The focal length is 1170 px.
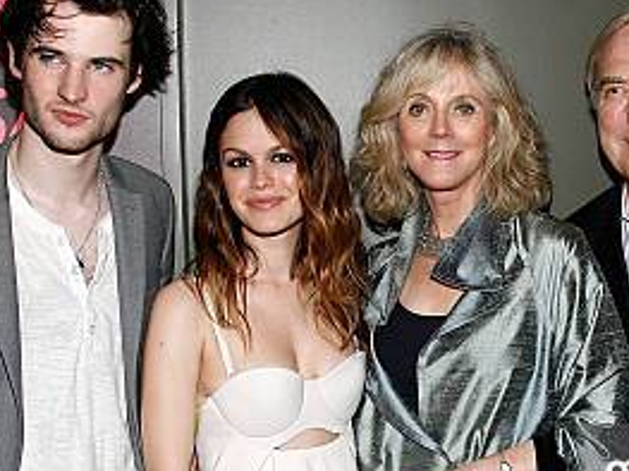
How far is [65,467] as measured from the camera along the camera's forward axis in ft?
7.12

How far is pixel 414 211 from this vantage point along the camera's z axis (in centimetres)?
236

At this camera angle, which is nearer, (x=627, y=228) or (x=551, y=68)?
(x=627, y=228)

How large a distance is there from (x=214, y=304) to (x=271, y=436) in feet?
0.85

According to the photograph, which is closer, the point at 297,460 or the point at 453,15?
the point at 297,460

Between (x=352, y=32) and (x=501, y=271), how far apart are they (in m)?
0.90

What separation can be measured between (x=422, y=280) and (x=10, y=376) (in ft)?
2.55

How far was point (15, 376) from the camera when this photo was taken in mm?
2137

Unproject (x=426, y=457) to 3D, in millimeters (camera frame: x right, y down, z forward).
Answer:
(207, 413, 2135)

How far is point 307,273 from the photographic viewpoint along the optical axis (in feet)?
7.33

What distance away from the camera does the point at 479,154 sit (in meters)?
2.27

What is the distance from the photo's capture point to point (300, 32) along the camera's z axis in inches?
111

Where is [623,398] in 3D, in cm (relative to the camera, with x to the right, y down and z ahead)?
(56, 29, 206)

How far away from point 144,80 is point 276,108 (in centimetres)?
34

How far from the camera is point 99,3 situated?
7.37 feet

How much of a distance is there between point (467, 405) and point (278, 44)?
1097mm

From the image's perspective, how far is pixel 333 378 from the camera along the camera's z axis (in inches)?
84.5

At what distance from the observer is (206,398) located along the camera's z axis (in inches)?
83.7

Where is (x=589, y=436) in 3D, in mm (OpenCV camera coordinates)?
(496, 362, 2054)

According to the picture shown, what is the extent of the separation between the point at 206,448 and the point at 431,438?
41 centimetres
